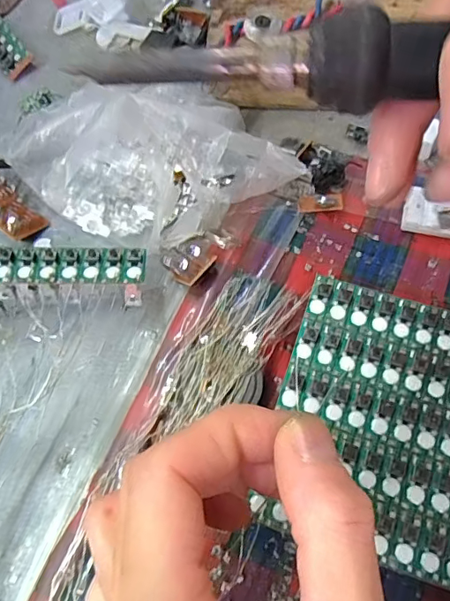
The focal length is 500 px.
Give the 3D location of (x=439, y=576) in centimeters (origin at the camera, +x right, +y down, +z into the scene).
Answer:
(7.9, 10.2, 17.1)

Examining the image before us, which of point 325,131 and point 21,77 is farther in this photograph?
point 21,77

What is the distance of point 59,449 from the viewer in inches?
8.75

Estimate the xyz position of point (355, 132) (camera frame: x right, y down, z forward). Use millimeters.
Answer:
(72, -91, 277)

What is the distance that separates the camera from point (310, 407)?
203mm

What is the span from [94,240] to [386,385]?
165mm

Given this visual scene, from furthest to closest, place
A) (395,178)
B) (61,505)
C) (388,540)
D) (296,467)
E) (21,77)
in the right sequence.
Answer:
1. (21,77)
2. (61,505)
3. (388,540)
4. (395,178)
5. (296,467)

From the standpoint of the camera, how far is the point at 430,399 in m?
0.200

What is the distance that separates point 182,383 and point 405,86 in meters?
0.139

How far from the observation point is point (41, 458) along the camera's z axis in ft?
0.726

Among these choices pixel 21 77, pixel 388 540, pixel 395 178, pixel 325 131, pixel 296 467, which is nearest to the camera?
pixel 296 467

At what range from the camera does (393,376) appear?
8.09 inches

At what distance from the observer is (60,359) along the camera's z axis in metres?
0.240

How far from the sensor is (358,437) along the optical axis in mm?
195

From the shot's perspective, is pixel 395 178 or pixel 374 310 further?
pixel 374 310

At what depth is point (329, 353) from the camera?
21.2 centimetres

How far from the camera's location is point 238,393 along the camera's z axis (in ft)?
0.689

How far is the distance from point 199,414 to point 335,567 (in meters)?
0.114

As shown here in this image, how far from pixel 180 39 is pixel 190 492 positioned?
0.302 m

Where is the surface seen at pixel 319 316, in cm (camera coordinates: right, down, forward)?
(4.2, 0.8, 21.9)

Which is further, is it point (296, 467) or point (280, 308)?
point (280, 308)

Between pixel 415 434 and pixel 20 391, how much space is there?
17.7 cm
